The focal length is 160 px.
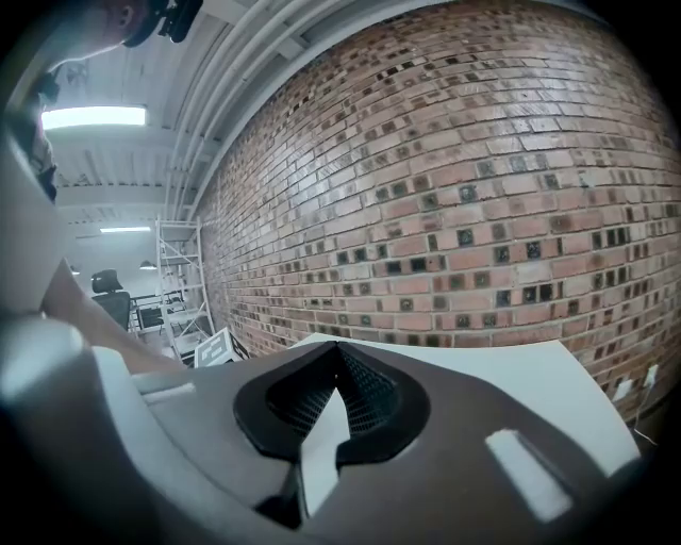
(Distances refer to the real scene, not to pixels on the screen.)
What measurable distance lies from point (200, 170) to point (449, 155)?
10.297 feet

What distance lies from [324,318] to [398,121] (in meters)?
0.823

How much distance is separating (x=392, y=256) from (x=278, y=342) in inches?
34.54

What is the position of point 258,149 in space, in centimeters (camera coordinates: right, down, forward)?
(-56.4, -82.1, 90.9)

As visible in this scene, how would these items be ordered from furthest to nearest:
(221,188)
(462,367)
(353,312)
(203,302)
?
1. (203,302)
2. (221,188)
3. (353,312)
4. (462,367)

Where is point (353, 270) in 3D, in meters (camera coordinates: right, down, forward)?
(0.056, 0.016, 0.583)

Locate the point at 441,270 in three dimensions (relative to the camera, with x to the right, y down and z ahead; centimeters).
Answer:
(29.7, 1.3, 41.8)

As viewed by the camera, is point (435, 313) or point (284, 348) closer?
point (435, 313)

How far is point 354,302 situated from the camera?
59.2 cm

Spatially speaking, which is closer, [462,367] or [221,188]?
[462,367]

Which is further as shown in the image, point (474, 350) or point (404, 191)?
point (404, 191)

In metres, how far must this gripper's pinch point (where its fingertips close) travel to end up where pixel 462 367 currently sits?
0.377

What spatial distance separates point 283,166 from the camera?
0.759 meters

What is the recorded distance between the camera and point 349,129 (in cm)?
52.7

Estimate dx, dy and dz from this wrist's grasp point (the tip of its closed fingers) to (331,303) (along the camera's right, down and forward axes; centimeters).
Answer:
(-2.3, 10.3, 55.0)

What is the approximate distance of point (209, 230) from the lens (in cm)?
166.8

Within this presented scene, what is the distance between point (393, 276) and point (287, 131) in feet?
3.111

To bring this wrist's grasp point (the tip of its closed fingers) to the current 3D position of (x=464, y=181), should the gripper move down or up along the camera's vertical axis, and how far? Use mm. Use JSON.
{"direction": "up", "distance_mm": 292}

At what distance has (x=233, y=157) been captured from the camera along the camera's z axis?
3.852 feet

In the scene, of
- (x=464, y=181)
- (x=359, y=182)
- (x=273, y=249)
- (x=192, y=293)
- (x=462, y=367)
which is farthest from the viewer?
(x=192, y=293)

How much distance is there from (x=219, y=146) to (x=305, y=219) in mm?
2229

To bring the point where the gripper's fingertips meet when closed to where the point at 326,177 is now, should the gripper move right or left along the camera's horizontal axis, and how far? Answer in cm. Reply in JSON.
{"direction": "left", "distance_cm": 4.4}

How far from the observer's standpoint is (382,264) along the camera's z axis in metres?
0.519

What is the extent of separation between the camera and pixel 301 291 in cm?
75.3

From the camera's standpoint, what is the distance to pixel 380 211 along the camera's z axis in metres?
0.504

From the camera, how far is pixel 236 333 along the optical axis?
54.99 inches

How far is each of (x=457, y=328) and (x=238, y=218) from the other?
1439 millimetres
